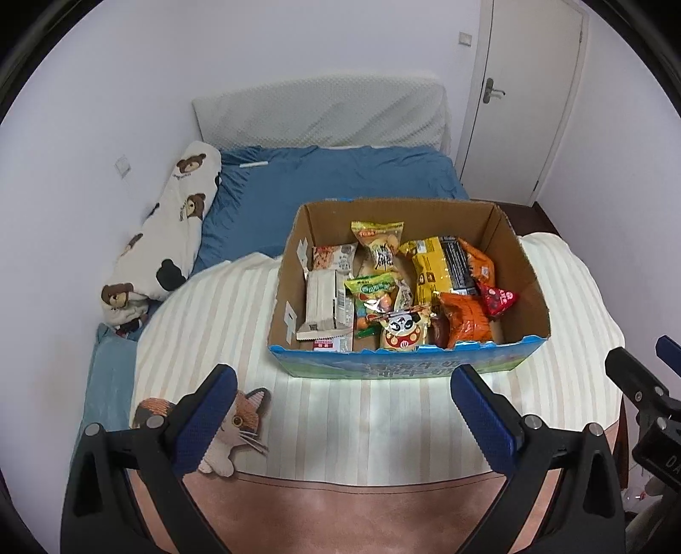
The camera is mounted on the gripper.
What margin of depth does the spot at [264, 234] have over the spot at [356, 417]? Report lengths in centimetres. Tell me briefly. By about 72.3 centimetres.
